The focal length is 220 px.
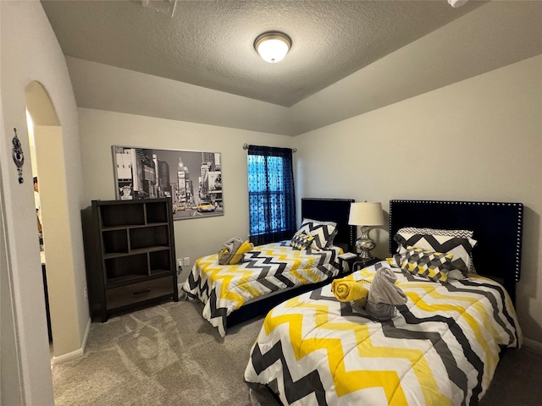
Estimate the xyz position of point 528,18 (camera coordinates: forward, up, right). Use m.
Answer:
(1.55, 1.30, 1.81)

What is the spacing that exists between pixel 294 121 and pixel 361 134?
114 centimetres

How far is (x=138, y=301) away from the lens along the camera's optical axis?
8.35ft

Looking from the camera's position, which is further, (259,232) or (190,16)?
(259,232)

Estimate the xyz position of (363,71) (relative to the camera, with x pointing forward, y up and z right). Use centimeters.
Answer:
(239, 142, 100)

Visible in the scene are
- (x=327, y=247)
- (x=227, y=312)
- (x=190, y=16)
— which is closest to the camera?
(x=190, y=16)

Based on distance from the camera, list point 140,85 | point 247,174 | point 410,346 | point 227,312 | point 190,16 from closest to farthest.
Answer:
point 410,346
point 190,16
point 227,312
point 140,85
point 247,174

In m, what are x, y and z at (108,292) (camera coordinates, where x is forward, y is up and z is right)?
(2.41, -0.97, -1.76)

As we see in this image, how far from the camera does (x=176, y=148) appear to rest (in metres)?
3.05

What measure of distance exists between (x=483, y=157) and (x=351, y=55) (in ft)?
5.12

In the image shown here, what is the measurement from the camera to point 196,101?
2.85 metres

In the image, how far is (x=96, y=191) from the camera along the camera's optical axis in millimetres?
2623

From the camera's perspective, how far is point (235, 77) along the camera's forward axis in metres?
2.47

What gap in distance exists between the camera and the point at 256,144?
145 inches

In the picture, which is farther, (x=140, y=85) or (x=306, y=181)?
(x=306, y=181)

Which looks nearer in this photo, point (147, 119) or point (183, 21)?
point (183, 21)

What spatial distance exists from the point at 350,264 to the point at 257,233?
1.53 m

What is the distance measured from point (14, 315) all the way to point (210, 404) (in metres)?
1.20

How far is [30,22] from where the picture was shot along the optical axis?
4.10 feet

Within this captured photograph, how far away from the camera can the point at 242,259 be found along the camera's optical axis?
2.61m

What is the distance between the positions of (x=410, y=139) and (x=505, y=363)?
2.14 m

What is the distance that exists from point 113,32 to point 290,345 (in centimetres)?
259

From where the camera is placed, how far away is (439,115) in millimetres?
2301
